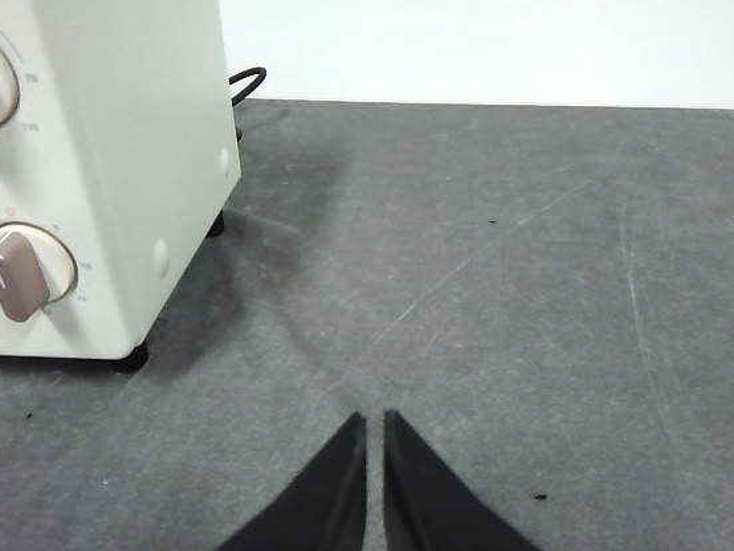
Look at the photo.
Question: What's the depth of the surface at [652, 252] in this frame, in centimetres? Number only.
Answer: 40.5

Question: Which has the lower depth value, the surface at [355, 103] or the surface at [440, 330]?
Answer: surface at [440, 330]

Question: Estimate depth: the surface at [684, 98]. I need it in centimetres. Number only.
Answer: 63.3

Question: I need to know which of the surface at [542, 517] and the surface at [317, 350] is farther from the camera.
Answer: surface at [317, 350]

Question: For this image, determine the depth of the surface at [392, 290]. I need it in centimetres. Number only.
Answer: 36.6

